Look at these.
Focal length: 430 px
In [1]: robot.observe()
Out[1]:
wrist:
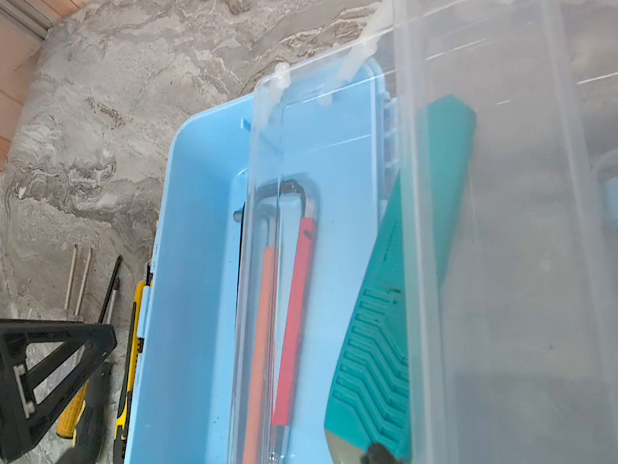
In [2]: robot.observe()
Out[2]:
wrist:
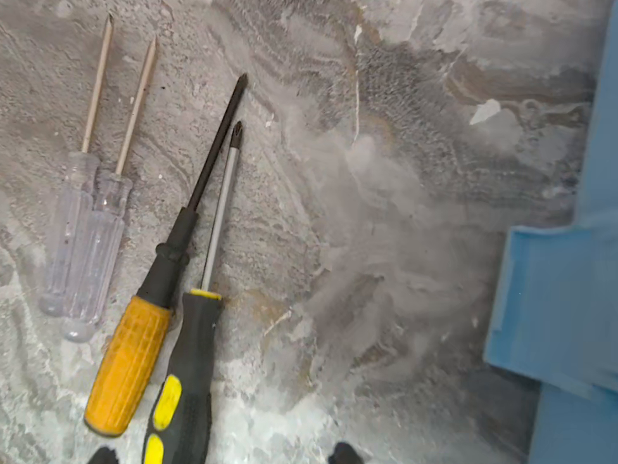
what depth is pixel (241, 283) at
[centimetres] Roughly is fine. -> around 19 centimeters
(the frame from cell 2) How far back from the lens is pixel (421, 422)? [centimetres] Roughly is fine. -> around 18 centimeters
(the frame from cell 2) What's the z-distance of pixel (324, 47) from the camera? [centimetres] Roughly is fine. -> around 20 centimeters
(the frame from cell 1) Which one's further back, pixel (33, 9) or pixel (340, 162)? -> pixel (33, 9)
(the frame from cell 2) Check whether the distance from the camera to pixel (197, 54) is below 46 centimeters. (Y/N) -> Y
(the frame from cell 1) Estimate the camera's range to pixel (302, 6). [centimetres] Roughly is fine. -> around 38 centimeters
